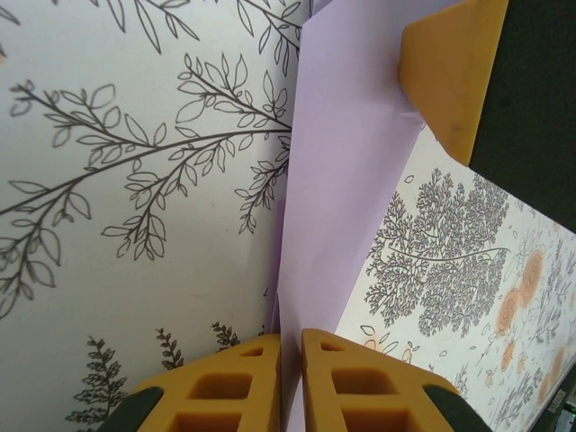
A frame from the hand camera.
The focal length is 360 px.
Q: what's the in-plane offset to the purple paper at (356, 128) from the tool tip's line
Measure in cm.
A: Right: 1.7 cm; up: 5.2 cm
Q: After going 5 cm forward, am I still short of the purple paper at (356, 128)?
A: No
